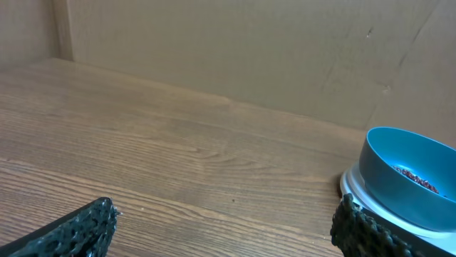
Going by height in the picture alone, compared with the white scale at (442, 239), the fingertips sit higher.
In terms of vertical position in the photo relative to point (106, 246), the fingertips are further up.
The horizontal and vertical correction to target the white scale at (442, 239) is 27 centimetres to the right and 18 centimetres down.
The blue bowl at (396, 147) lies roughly 40 centimetres from the fingertips.
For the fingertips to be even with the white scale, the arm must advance 13 centimetres.
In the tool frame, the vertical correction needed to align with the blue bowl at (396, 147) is 12 centimetres down.
